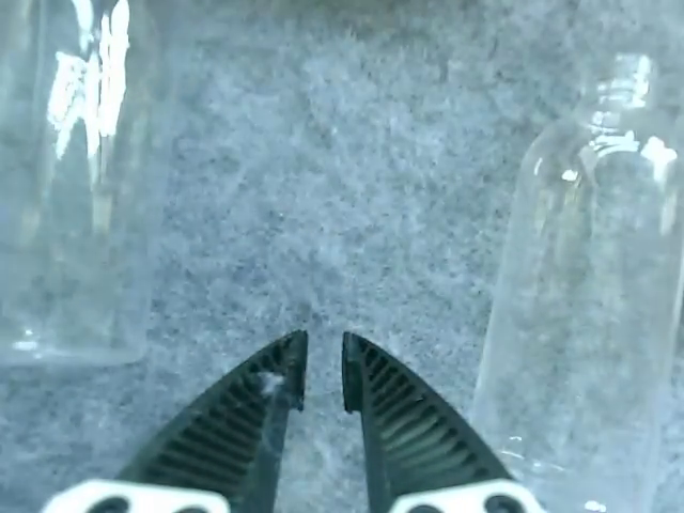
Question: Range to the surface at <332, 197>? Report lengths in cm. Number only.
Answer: 13.8

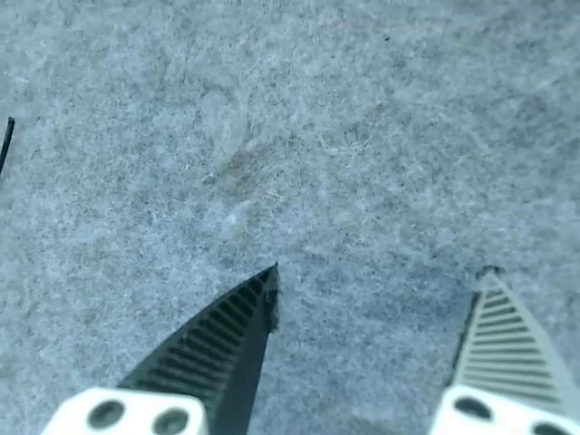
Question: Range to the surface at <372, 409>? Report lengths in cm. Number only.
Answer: 12.8

